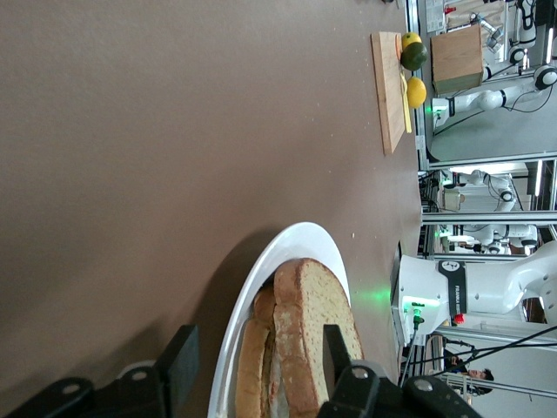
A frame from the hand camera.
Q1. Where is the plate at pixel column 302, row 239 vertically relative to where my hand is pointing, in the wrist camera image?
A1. up by 3.4 centimetres

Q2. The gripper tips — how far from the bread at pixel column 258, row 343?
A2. 4.9 centimetres

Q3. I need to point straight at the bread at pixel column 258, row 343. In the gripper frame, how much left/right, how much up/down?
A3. left by 0.4 centimetres / down by 2.3 centimetres

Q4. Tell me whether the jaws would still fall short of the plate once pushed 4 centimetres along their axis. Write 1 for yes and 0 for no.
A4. 1

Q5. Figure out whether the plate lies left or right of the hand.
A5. right

